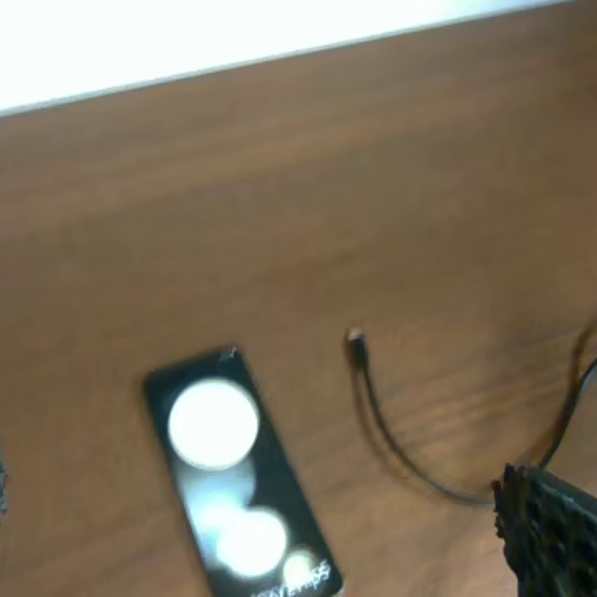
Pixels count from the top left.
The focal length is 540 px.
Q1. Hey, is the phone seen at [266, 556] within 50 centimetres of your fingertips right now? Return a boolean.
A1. True

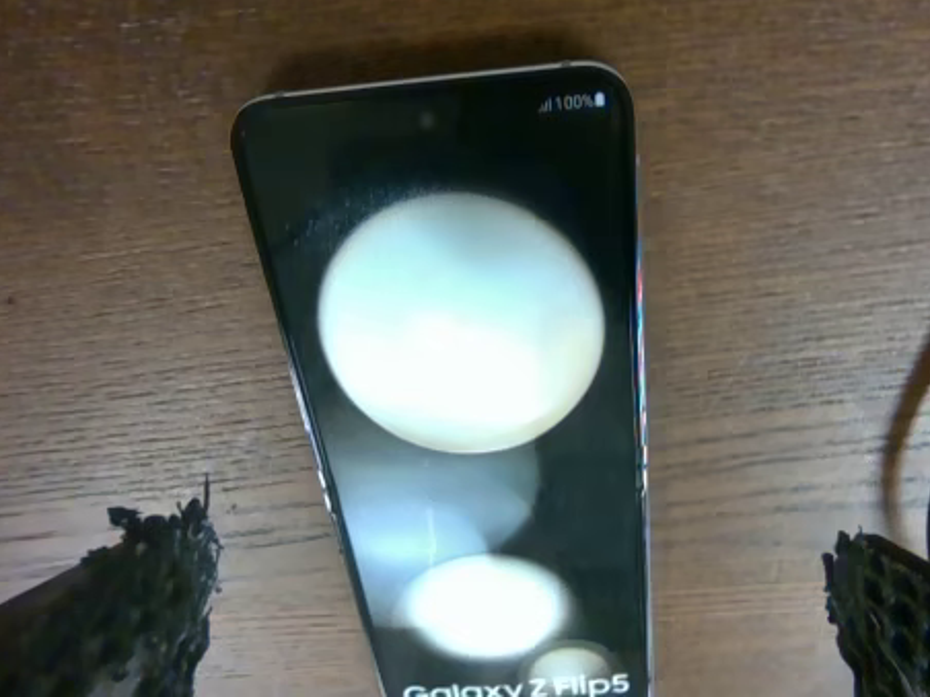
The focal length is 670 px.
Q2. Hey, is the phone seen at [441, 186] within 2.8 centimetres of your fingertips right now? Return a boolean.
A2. False

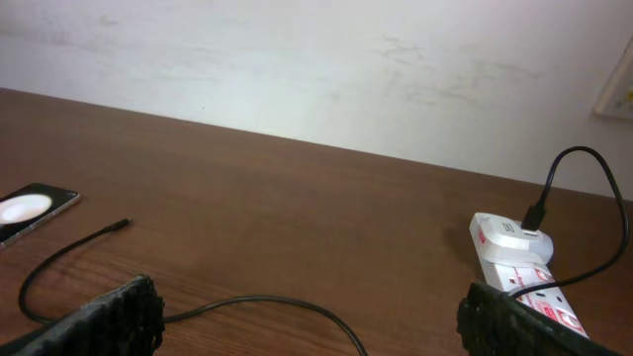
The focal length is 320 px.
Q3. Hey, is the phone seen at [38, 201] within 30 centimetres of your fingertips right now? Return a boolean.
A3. False

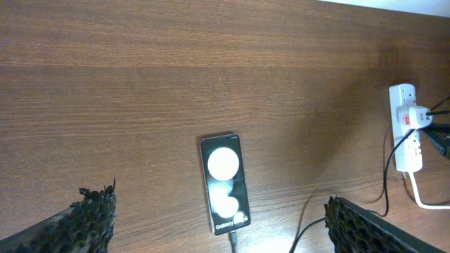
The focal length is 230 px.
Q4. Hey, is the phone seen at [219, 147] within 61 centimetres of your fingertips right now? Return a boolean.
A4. True

